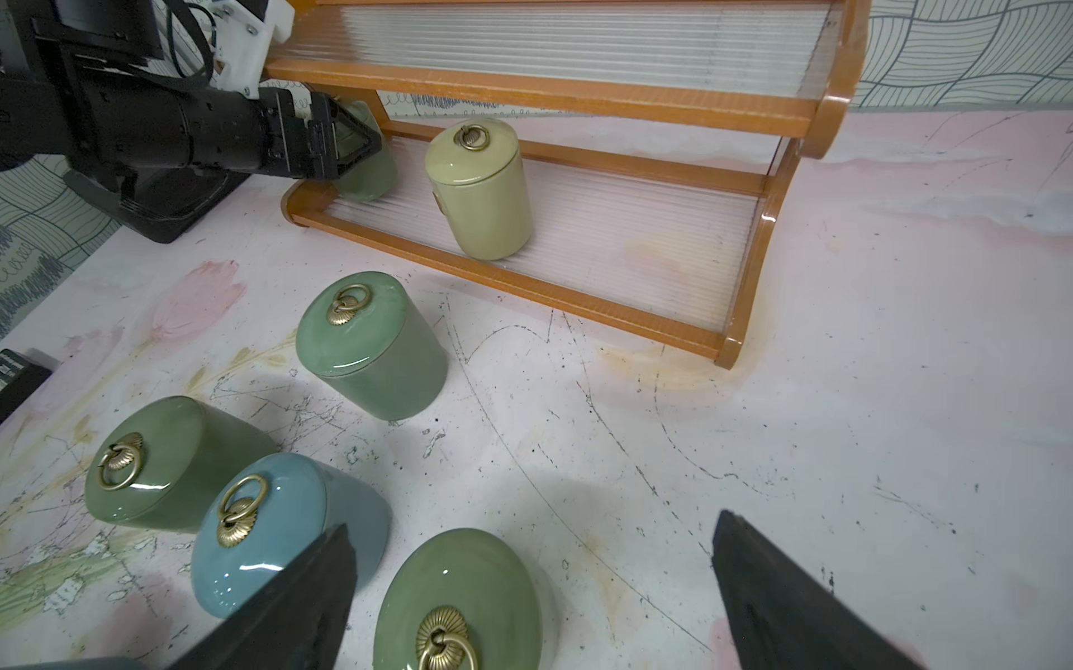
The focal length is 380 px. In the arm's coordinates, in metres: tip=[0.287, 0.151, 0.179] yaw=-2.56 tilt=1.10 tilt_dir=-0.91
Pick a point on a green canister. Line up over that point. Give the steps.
Green canister: pixel (368, 164)
Where the gripper would land: (576, 589)
Offset right in the image ≈ -0.198 m
Offset up in the image ≈ 0.358 m
Image right, in the arm's axes = (cos(yaw), sin(yaw)) = (cos(-2.56), sin(-2.56)) = (-0.836, -0.549)
Image up, in the arm's axes = (-sin(yaw), cos(yaw)) = (0.549, -0.836)
Move = offset right · image right + offset up · image up = -0.198 · (-0.836, -0.549) + 0.358 · (0.549, -0.836) = (0.362, -0.191) m
New position = tip + move = (0.287, 0.151) + (0.362, -0.191) = (0.649, -0.040) m
Distance to move = √(0.362² + (-0.191)²) = 0.409 m
Lined up before moving (within 0.02 m)? 0.409 ≥ 0.02, so no
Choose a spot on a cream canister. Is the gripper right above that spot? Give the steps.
Cream canister: pixel (480, 185)
Where the gripper would land: (576, 589)
Offset right in the image ≈ -0.052 m
Offset up in the image ≈ 0.238 m
Image right, in the arm's axes = (cos(yaw), sin(yaw)) = (cos(-2.56), sin(-2.56)) = (-0.836, -0.549)
Image up, in the arm's axes = (-sin(yaw), cos(yaw)) = (0.549, -0.836)
Move = offset right · image right + offset up · image up = -0.052 · (-0.836, -0.549) + 0.238 · (0.549, -0.836) = (0.174, -0.170) m
New position = tip + move = (0.287, 0.151) + (0.174, -0.170) = (0.461, -0.019) m
Distance to move = √(0.174² + (-0.170)²) = 0.243 m
Lined up (within 0.02 m)? 0.243 ≥ 0.02, so no
